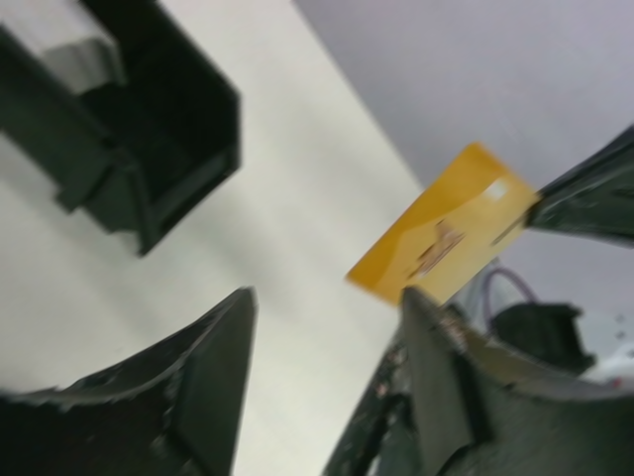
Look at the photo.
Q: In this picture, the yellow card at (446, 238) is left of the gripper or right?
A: The lateral correction needed for the yellow card at (446, 238) is to the right.
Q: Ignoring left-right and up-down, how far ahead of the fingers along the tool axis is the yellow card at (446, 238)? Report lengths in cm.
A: Depth-wise, along the approach, the yellow card at (446, 238) lies in front of the fingers by 4.0 cm.
